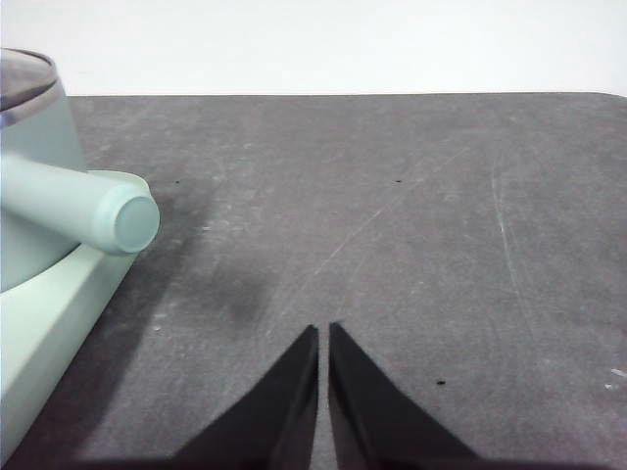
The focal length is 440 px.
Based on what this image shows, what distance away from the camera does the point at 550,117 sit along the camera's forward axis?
1.927 feet

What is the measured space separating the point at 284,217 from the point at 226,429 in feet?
1.042

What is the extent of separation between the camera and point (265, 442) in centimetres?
7.0

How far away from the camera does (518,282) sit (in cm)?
31.4

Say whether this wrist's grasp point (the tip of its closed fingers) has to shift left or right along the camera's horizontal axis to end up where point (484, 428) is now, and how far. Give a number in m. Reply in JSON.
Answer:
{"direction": "right", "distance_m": 0.081}

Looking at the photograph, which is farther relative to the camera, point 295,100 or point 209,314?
point 295,100

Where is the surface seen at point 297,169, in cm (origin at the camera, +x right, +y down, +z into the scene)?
(-2.5, -6.7, 46.5)

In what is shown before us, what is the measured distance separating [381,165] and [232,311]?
251 millimetres

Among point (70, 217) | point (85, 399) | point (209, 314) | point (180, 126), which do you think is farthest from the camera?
point (180, 126)

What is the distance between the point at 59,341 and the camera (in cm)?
21.6

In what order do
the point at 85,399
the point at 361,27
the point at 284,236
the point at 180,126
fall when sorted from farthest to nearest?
1. the point at 361,27
2. the point at 180,126
3. the point at 284,236
4. the point at 85,399

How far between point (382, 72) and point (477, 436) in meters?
0.552

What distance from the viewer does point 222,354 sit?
263mm

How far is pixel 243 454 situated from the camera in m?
0.067

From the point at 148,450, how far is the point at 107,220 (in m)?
0.117

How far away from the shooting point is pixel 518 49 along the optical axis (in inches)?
24.92

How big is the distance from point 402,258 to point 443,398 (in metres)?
0.121

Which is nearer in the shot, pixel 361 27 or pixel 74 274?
pixel 74 274

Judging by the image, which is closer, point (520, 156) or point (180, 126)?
point (520, 156)

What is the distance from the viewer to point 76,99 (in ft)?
2.195

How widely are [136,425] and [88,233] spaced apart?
0.109 meters

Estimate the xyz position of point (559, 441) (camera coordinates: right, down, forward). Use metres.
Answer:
(0.117, 0.102, 0.217)

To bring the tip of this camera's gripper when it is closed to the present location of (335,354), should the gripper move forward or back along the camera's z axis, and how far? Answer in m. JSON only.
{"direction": "back", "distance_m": 0.022}

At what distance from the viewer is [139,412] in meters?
0.231

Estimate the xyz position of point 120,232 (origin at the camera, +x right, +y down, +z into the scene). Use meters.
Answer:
(-0.081, 0.000, 0.180)

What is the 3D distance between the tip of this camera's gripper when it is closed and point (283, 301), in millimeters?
180

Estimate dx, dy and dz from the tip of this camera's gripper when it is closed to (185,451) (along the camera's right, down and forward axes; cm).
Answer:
(-2.2, 0.4, -5.5)
